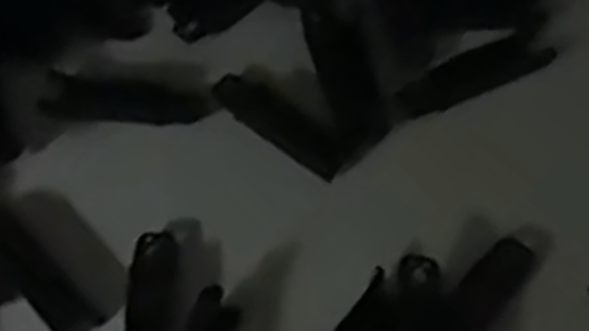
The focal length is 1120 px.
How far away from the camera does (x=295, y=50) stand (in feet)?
1.478

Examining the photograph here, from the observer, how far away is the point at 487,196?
411 mm

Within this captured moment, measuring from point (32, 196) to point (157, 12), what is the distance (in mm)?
99

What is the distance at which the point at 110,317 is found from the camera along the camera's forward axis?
15.45 inches

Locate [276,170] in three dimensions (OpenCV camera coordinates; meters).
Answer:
(-0.007, 0.002, 0.426)

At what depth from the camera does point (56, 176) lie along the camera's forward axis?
431 mm

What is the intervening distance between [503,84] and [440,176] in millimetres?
51

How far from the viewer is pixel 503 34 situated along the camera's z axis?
1.492 ft

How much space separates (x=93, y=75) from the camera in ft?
1.502

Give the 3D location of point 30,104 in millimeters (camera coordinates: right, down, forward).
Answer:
(-106, -24, 447)

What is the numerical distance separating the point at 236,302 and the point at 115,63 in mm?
125

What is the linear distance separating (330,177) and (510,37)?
0.098 m

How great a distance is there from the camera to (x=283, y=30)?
1.500ft

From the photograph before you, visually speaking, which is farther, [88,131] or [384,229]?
[88,131]

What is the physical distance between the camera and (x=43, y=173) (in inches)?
17.01

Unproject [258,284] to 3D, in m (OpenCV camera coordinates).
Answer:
(-0.013, 0.042, 0.397)

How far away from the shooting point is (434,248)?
15.66 inches

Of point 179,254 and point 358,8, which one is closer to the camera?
point 179,254

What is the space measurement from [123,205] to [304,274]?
7.6cm

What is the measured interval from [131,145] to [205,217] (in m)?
0.046

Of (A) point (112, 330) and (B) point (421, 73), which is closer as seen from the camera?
(A) point (112, 330)
